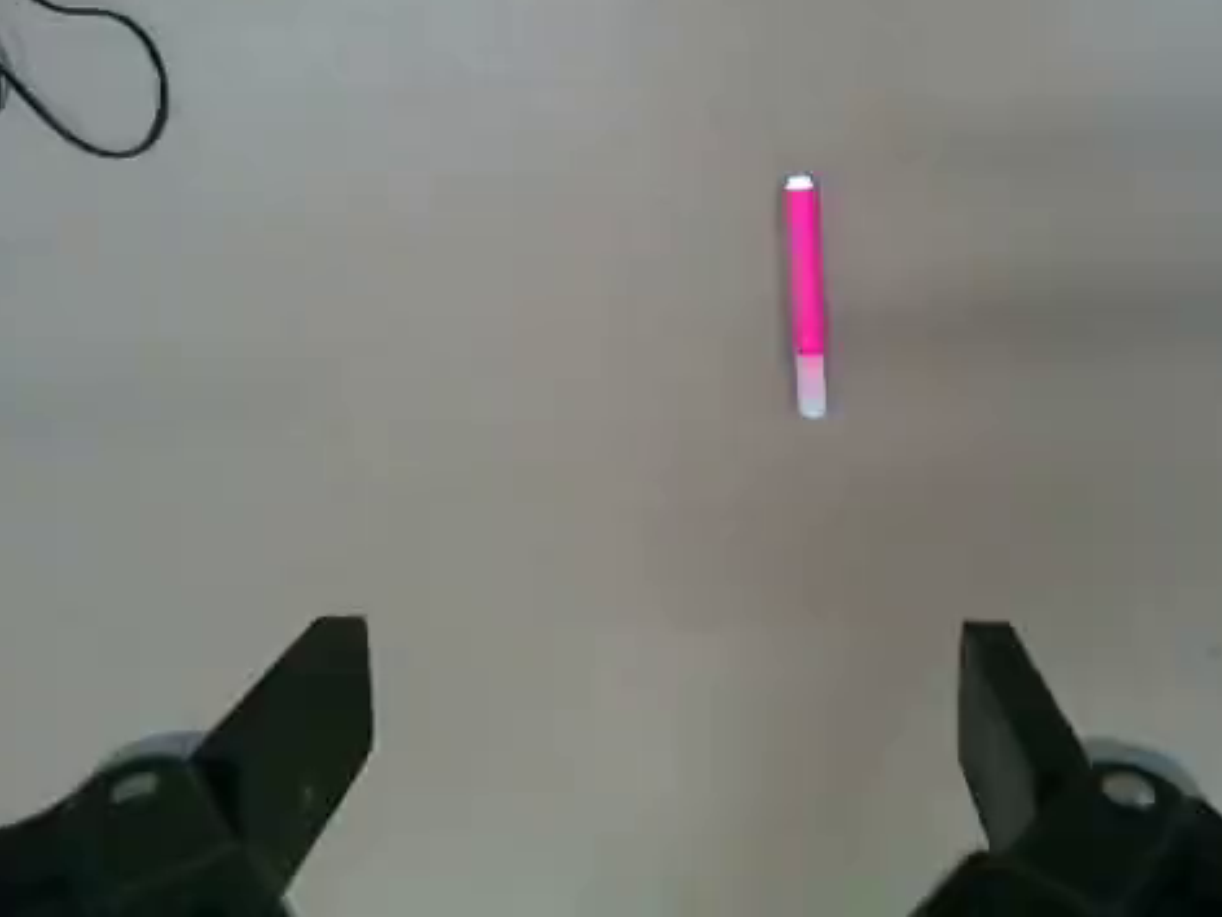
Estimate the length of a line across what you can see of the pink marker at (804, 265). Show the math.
Real size ≈ 13.5 cm
Edges: (799, 174), (813, 417)
Apparent size = sqrt((813 - 799)^2 + (417 - 174)^2) = 243 px
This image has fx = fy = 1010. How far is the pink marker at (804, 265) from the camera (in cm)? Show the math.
Distance from the camera = focal length * real size / apparent size = 1010 * 13.5 / 243 = 56.1 cm
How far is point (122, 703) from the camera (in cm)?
61.7
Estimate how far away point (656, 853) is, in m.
0.64
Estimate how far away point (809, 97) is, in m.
0.53
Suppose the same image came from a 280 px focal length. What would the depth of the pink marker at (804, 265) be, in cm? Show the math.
Distance from the camera = focal length * real size / apparent size = 280 * 13.5 / 243 = 15.6 cm
